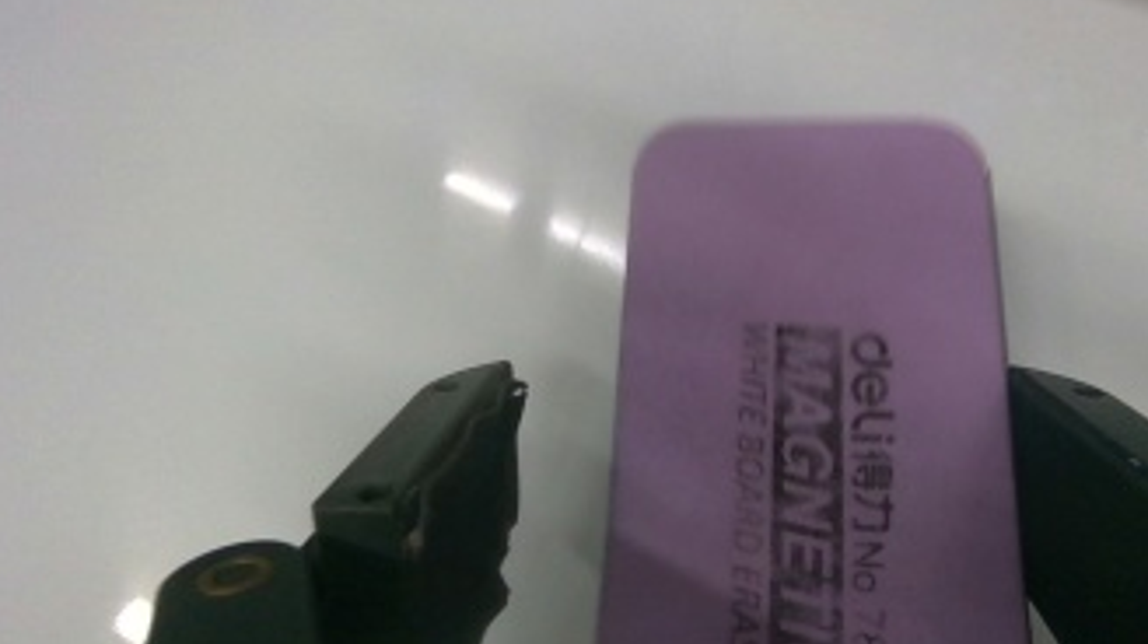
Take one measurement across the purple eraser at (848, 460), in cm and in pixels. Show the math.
True span ~ 4.8 cm
Edges: (617, 460), (1009, 460)
Apparent span = 1009 - 617 = 392 px
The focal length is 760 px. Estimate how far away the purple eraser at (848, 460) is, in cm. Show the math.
Distance from the camera = focal length * true span / apparent span = 760 * 4.8 / 392 = 9.3 cm
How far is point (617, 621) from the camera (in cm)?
9.7
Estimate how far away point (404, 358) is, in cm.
13.4
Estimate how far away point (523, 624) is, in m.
0.119
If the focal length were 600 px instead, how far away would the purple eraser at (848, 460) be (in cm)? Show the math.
Distance from the camera = focal length * true span / apparent span = 600 * 4.8 / 392 = 7.3 cm
